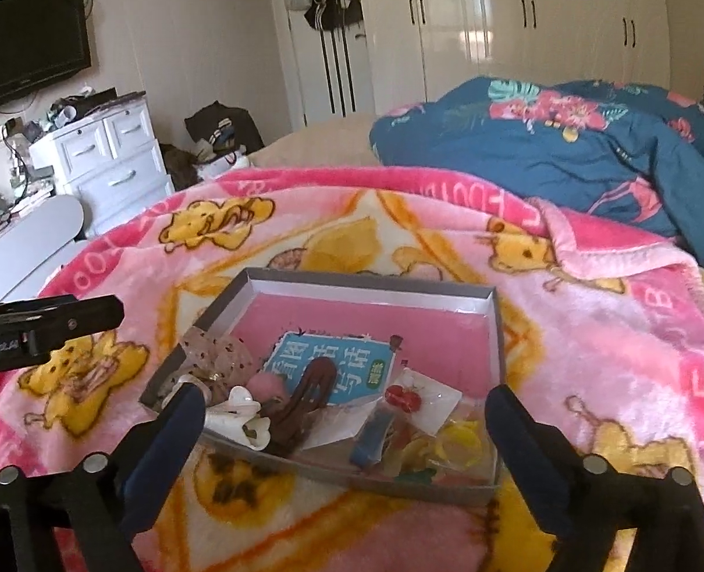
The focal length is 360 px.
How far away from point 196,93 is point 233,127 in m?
0.454

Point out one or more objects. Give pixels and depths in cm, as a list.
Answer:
- bed (324, 140): 120.9 cm

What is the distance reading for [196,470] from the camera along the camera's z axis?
0.834 ft

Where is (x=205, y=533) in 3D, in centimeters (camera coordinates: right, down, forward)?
(-11.0, 18.6, 20.5)

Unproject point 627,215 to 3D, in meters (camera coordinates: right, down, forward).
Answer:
(0.493, -0.128, 0.490)

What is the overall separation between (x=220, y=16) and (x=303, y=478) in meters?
3.001

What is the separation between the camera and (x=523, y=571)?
0.160 m

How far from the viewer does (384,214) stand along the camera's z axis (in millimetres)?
589

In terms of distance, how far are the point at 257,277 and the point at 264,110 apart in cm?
295.2

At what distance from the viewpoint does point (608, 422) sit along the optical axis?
23.8cm

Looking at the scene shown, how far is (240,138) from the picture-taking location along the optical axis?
2070 mm

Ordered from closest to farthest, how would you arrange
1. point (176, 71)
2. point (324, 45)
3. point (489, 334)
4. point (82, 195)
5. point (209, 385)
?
point (209, 385), point (489, 334), point (82, 195), point (176, 71), point (324, 45)

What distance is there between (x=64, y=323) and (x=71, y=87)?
6.090 feet

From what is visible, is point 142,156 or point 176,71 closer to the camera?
point 142,156

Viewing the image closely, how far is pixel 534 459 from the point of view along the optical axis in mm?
74

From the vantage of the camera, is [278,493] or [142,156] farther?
[142,156]

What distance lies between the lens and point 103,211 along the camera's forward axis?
3.960 ft

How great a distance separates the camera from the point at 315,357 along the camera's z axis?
0.352 metres
